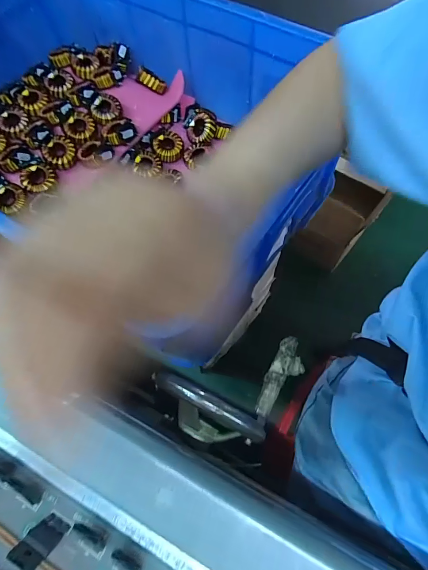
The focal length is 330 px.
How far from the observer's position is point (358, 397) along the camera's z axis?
325 millimetres

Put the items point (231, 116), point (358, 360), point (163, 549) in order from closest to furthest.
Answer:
point (163, 549)
point (358, 360)
point (231, 116)

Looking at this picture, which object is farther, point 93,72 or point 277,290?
point 277,290

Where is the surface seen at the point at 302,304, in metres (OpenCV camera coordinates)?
(0.278, 0.060, 1.049)

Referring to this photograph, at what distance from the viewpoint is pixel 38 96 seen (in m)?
0.586

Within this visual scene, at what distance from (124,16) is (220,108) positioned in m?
0.217

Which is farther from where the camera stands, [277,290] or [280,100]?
[277,290]

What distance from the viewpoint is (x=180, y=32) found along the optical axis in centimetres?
52.4

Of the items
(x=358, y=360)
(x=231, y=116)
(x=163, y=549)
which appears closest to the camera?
(x=163, y=549)

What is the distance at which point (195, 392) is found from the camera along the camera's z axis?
0.240 meters

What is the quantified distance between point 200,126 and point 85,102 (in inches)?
7.92

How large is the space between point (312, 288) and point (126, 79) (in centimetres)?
74.5

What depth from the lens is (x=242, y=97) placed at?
544 millimetres

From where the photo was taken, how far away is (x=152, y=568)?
0.180 m

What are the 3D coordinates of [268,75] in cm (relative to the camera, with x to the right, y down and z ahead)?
(7.8, -30.0, 47.8)

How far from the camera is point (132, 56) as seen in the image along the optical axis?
2.045ft

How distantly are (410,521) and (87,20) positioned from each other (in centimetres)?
86.7

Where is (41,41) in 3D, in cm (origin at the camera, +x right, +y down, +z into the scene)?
(-33.3, -47.0, 64.4)

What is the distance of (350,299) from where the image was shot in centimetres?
103.1

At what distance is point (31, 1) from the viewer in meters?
0.594

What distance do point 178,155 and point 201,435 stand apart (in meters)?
0.444

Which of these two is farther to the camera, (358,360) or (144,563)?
(358,360)

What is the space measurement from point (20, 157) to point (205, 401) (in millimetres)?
500
